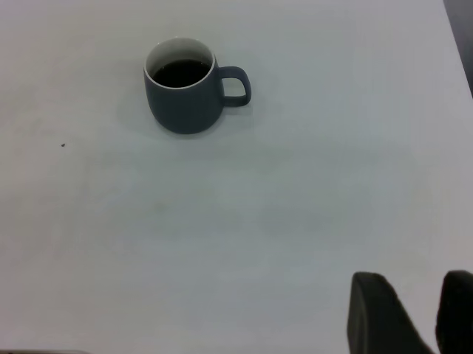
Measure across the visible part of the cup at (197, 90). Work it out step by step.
Actual size ≈ 11.4 cm
Edges: (166, 41), (216, 121)
Size in pixels = sqrt((216 - 166)^2 + (121 - 41)^2) = 94 px
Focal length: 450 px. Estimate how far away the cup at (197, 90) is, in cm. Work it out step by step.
Depth = focal length * actual size / size in pixels = 450 * 11.4 / 94 = 54.6 cm
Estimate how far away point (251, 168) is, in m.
0.55
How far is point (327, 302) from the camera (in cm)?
46.7
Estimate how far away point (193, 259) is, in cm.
49.4
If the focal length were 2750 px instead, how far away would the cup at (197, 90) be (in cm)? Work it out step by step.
Depth = focal length * actual size / size in pixels = 2750 * 11.4 / 94 = 333.5 cm
